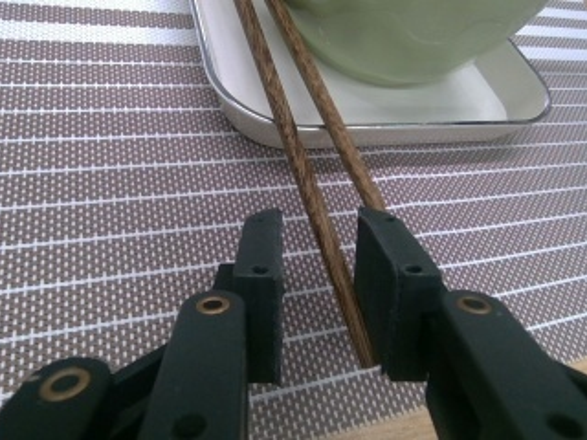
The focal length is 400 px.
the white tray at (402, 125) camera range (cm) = 14.2
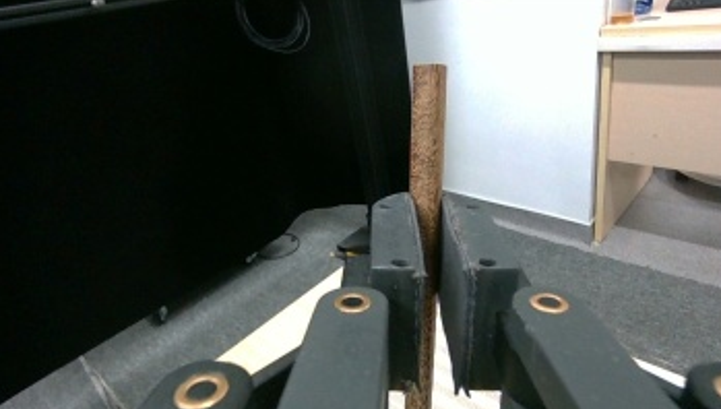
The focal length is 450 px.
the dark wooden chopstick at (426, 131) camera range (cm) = 9.9
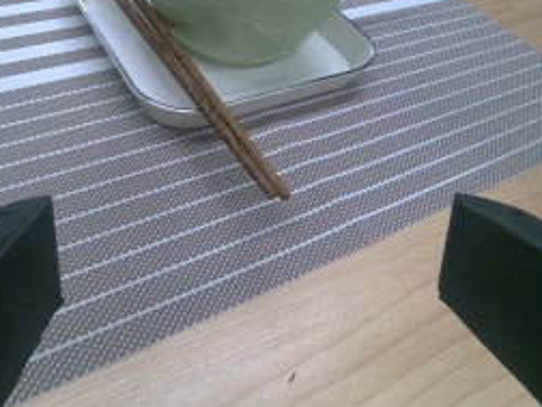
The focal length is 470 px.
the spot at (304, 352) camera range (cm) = 17.9
